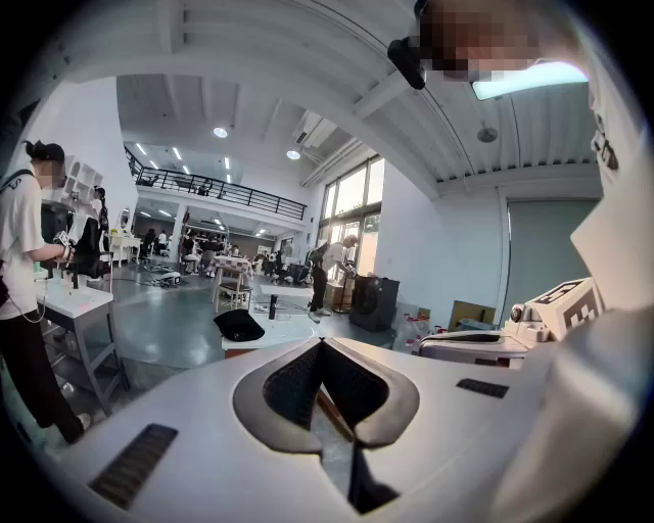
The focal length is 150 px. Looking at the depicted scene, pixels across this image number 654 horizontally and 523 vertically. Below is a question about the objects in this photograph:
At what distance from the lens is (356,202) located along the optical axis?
15.389 feet

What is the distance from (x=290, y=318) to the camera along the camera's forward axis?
1.123 meters

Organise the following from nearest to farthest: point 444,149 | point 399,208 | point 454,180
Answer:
point 444,149 < point 454,180 < point 399,208

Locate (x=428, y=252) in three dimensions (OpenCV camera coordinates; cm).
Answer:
(179.1, -14.5, 234.5)

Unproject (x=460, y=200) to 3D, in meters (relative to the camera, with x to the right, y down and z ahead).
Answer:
(2.192, -0.978, 1.908)

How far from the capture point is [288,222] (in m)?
6.497

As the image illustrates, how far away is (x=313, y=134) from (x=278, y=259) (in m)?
4.556

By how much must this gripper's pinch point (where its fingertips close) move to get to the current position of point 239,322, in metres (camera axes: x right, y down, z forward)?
(-0.460, 0.274, 0.625)

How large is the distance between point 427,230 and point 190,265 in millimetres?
5864

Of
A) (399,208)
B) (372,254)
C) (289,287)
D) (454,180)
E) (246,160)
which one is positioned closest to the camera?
(454,180)

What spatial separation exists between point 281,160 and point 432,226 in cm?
656.0

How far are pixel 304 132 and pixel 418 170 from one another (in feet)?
13.583

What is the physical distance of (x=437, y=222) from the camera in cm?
224.3

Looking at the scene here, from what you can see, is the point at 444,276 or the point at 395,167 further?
the point at 444,276

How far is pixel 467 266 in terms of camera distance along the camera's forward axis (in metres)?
1.784

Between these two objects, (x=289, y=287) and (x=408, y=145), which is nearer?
(x=408, y=145)

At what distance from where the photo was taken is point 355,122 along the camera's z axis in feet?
3.966

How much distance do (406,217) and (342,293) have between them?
82.59 inches

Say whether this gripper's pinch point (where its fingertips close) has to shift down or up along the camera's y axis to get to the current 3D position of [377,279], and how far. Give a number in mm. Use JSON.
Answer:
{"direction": "down", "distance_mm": 226}

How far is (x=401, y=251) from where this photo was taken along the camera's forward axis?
2.817 m

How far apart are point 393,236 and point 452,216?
1.190 m

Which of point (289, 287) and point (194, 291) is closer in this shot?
point (194, 291)

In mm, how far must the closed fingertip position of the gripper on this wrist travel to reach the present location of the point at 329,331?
2263

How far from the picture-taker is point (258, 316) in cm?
101.2

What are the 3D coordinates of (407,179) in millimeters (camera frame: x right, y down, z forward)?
(1770, -1752, 2826)

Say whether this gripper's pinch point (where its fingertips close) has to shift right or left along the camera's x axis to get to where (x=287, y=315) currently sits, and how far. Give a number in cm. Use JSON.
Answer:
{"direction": "left", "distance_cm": 28.8}

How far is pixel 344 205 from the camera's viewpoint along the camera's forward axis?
5.215 m
